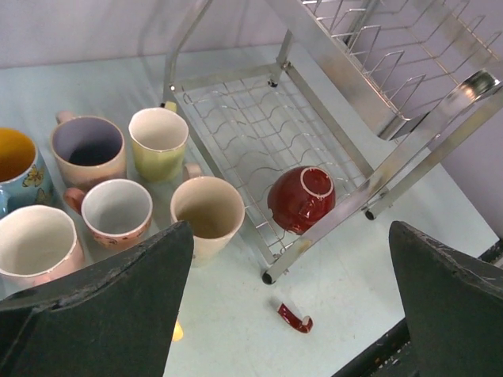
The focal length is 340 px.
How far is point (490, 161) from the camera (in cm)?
82.7
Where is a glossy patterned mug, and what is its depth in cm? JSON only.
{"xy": [115, 207], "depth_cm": 47.9}
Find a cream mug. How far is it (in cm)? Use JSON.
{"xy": [33, 248], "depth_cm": 39.9}
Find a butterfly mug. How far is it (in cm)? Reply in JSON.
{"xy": [1, 167], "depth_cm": 44.3}
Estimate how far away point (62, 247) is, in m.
0.41
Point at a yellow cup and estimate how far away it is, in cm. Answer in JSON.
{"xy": [157, 127], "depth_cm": 52.4}
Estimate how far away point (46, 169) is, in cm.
44.5
